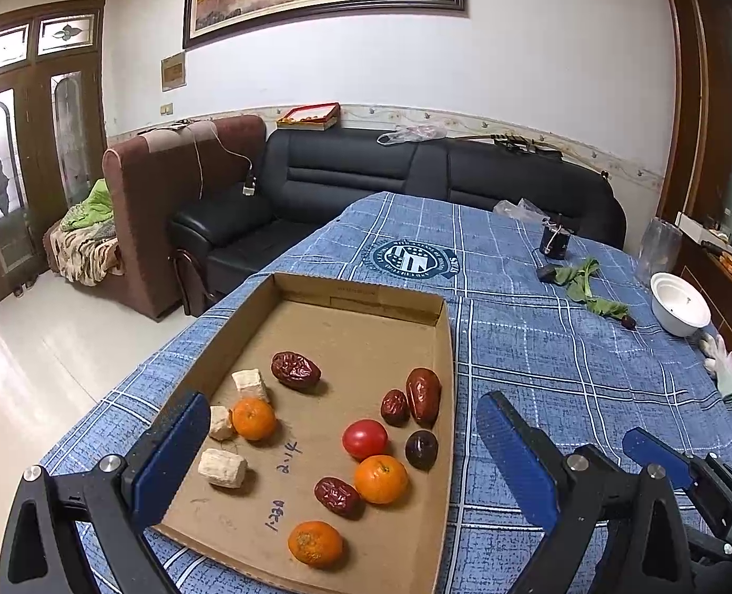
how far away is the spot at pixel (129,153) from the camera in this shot 96.0 centimetres
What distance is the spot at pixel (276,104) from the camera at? 162.9 centimetres
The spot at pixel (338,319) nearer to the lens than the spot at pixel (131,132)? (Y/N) Y
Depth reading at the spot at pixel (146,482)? 5.5 centimetres
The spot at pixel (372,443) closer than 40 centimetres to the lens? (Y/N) Y
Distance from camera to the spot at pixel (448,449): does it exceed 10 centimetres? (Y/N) Y
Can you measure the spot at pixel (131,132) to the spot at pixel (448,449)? 327.3 centimetres
